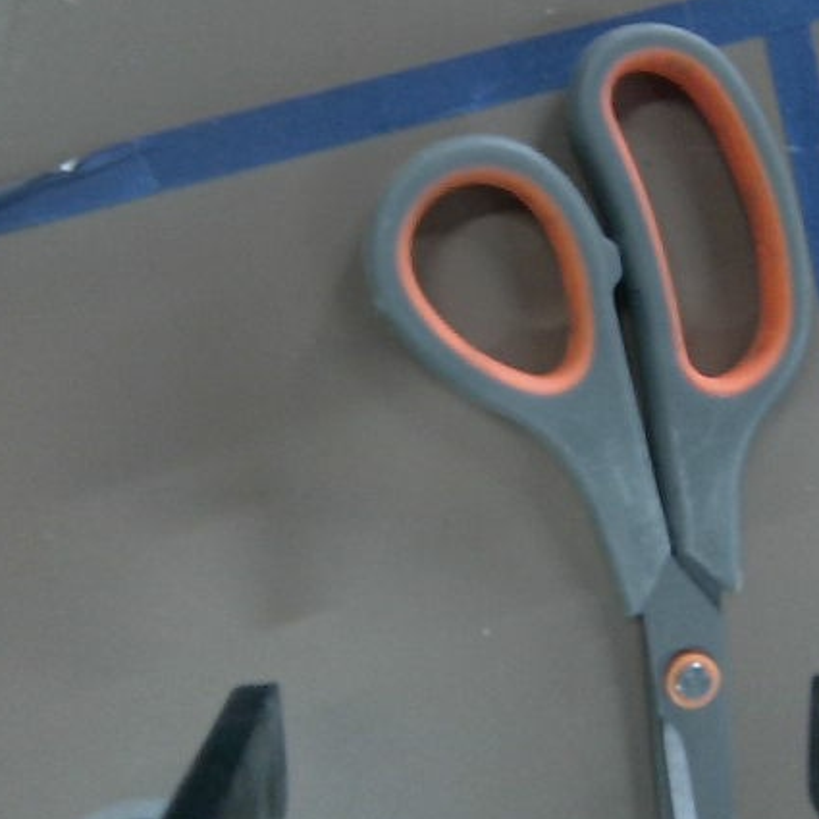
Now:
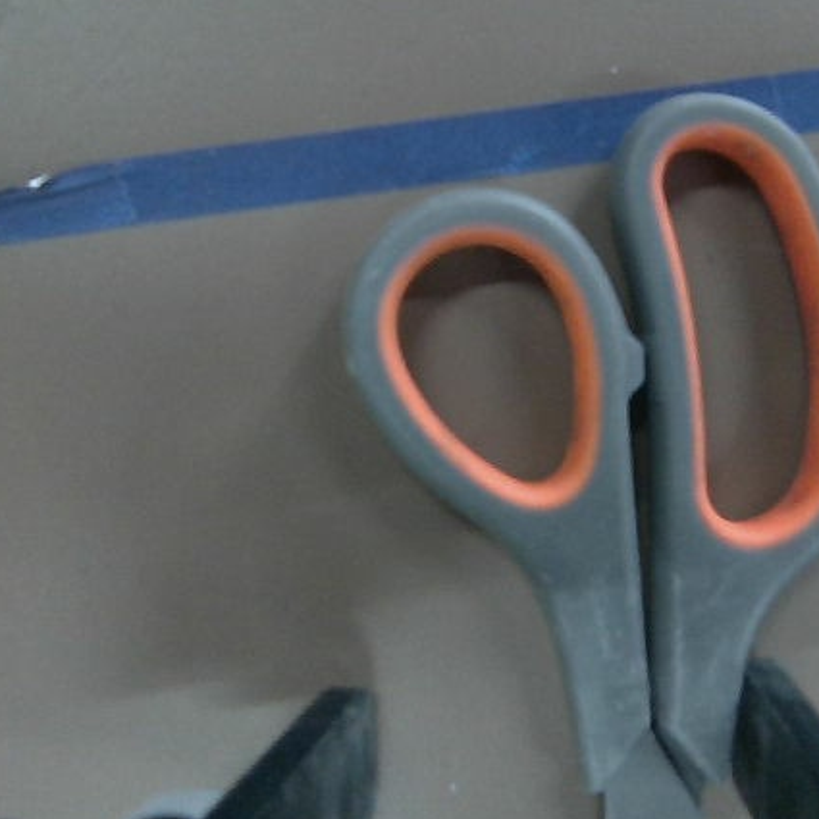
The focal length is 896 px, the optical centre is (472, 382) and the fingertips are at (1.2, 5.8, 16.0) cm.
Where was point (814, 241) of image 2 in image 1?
[744, 138]
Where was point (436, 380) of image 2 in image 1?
[449, 303]
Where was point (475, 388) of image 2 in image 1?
[480, 303]
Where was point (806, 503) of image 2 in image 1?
[768, 351]
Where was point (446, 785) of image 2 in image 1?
[479, 630]
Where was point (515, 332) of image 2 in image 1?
[507, 252]
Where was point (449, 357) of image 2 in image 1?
[456, 282]
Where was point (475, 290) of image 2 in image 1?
[469, 222]
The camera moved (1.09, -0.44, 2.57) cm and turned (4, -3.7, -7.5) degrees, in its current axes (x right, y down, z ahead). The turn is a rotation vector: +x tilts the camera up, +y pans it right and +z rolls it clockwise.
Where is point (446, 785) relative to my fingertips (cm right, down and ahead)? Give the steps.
Match in image 1: (479, 630)
Lens distortion: small
Without the rotation = (479, 630) rotated by (-4, 3.7, 7.5) degrees = (500, 702)
Shift in y = 702 − 785 = -83 px
Pixels from centre = 702 − 382 = 320 px
Depth = (focal length × move down − pixels from centre × move ahead) / shift = (896 × (-0.44) − 320 × 2.57) / (-83) = (-394.24 − 822.4) / (-83) = -1216.64 / (-83) = 14.7 cm
Right of the camera = (x − centre x) × depth / focal length = (446 − 472) × 14.7 / 896 = -0.4 cm
Down from the camera = (y − centre y) × depth / focal length = (785 − 382) × 14.7 / 896 = 6.6 cm
Offset = (right, down, depth) − fingertips = (-0.4, 6.6, 14.7) − (1.2, 5.8, 16.0) = (-1.6, 0.8, -1.3) cm
Between the fingers? yes
